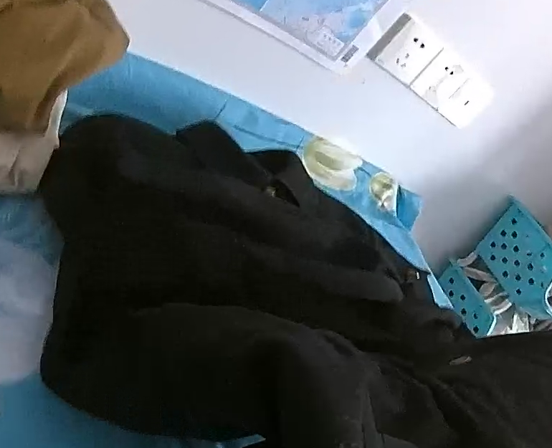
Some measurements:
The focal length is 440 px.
Q1. From where the camera is, is the spot at (442,217) the more distant one compared to the spot at (287,122)? Answer yes or no.
A1. Yes

Q2. What depth would a depth sensor at the camera report for the spot at (13,327)? Tell me briefly.
A2. Around 23.3cm.

Q3. Distance from the spot at (252,135) to the spot at (340,11)? Tell me briefly.
A3. Roughly 20.0cm.

Q4. Please identify which of the spot at (63,146) and the spot at (340,11) is nearest the camera. Answer in a sentence.
A4. The spot at (63,146) is closer.

Q5. Depth reading at the spot at (252,135)? Answer in a sentence.
A5. That's 59.0cm.

Q6. What distance separates the spot at (34,290) from the camera? Answer in a sentence.
A6. That's 25.9cm.

Q7. Compute the norm of the vector from the spot at (63,146) to the spot at (442,217). Answer in a sentence.
A7. I'd say 81.3cm.

